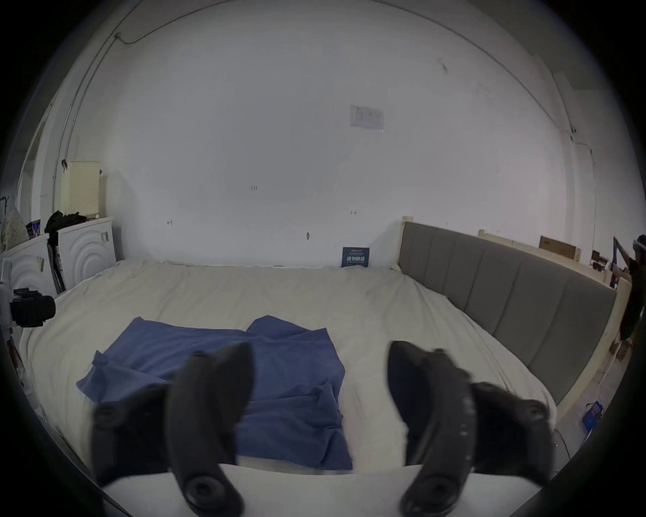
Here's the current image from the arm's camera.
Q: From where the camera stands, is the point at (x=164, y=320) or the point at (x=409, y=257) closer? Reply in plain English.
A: Between the point at (x=164, y=320) and the point at (x=409, y=257), the one that comes first in depth is the point at (x=164, y=320).
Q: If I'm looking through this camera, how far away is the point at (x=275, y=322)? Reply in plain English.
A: Along the camera's viewing axis, the point at (x=275, y=322) is 50.5 centimetres out.
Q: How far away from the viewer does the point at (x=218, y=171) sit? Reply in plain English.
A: In this image, the depth of the point at (x=218, y=171) is roughly 98.2 centimetres.
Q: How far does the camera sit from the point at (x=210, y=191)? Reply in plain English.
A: The point at (x=210, y=191) appears at a camera distance of 100.8 centimetres.
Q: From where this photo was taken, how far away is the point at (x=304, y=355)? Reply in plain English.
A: By my estimate, the point at (x=304, y=355) is 41.7 centimetres from the camera.
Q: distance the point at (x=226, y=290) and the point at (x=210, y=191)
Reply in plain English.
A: The real-world distance between the point at (x=226, y=290) and the point at (x=210, y=191) is approximately 69.0 centimetres.
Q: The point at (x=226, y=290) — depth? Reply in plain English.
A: The point at (x=226, y=290) lies at roughly 72.3 centimetres from the camera.
